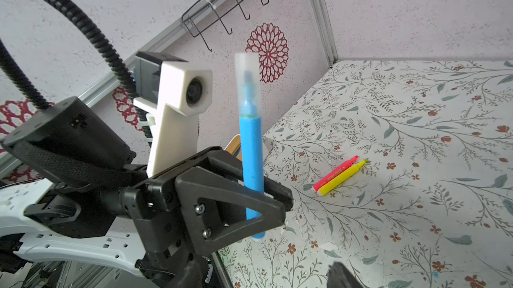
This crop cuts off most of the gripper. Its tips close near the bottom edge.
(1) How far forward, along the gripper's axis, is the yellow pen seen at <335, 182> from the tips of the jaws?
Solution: 29.3 cm
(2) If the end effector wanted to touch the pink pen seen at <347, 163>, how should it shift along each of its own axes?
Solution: right by 18.3 cm, down by 11.5 cm and forward by 32.0 cm
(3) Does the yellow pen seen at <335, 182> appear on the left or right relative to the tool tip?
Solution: right
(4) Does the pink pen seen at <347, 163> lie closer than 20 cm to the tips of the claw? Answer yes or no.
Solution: no
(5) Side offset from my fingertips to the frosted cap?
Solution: left by 0.9 cm
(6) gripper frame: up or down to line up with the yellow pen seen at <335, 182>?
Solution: down
